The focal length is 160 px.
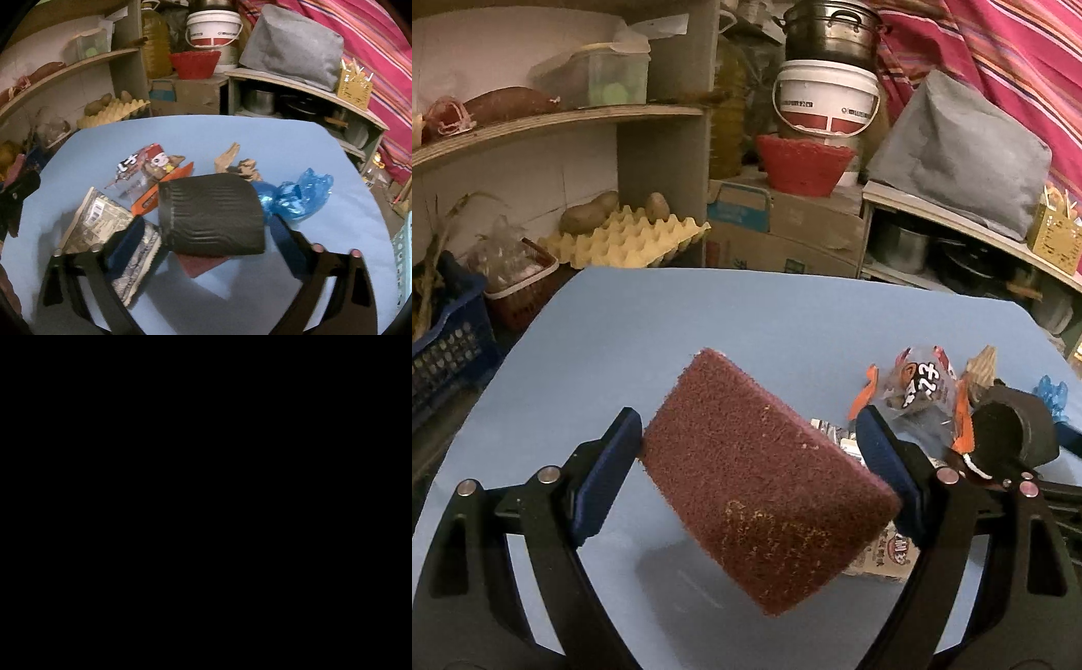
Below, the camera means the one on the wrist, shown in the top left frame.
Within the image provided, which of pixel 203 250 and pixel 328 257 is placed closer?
pixel 328 257

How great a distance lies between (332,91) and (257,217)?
0.71 m

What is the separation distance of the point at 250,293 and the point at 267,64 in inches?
32.66

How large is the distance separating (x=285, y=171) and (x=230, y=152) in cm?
9.5

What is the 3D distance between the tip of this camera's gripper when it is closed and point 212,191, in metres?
0.03

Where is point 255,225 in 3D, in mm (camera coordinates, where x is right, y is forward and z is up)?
(34, 102, -40)

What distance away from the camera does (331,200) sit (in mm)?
166

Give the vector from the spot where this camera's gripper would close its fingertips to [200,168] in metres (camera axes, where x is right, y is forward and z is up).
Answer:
(-0.009, 0.095, 0.038)

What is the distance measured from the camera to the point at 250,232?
3.90 inches

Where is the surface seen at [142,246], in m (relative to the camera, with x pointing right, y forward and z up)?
(-0.060, 0.128, -0.073)

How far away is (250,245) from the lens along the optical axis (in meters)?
0.10

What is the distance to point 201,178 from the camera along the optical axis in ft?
0.41

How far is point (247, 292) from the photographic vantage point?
4.12 inches

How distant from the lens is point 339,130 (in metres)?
0.58

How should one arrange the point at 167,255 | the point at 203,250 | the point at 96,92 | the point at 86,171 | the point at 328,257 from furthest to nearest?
the point at 96,92 → the point at 86,171 → the point at 167,255 → the point at 203,250 → the point at 328,257

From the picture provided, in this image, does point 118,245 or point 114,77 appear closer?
point 118,245

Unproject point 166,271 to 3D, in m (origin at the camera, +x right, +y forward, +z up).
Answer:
(-0.038, 0.123, -0.096)

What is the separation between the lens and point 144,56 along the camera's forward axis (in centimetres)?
52.1

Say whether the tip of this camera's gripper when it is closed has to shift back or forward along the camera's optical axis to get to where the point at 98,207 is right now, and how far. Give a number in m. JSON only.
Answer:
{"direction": "forward", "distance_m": 0.024}

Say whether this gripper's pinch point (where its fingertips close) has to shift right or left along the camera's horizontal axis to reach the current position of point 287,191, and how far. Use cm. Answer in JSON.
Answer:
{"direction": "right", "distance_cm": 7.3}

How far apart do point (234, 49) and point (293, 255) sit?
905 mm

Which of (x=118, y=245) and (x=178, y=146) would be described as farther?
(x=178, y=146)

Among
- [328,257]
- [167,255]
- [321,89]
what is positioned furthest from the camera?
[321,89]

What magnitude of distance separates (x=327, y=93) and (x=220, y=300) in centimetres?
68.2

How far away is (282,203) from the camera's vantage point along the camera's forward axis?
5.09 inches

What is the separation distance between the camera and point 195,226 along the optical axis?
95 mm

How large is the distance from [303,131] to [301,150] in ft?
0.27
